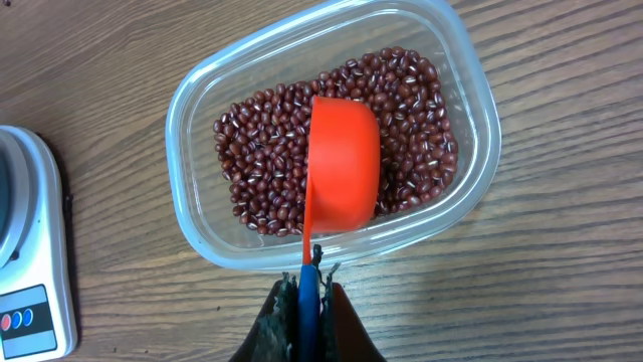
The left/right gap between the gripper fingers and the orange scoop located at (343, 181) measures 9 millimeters right.
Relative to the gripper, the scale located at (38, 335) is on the left.
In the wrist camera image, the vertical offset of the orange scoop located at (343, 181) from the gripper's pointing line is 19 millimeters up.
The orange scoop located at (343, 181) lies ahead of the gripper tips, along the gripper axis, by 41 millimeters.
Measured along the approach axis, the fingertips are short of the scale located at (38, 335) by 121 millimeters.
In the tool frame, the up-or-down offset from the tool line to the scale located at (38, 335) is 163 millimeters down.
